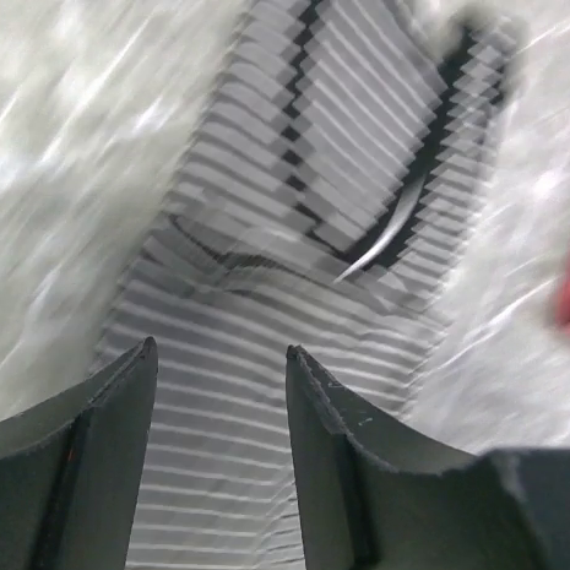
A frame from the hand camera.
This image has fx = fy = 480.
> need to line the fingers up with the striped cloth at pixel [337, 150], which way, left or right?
Right
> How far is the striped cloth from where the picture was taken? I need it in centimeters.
Approximately 25.9 centimetres
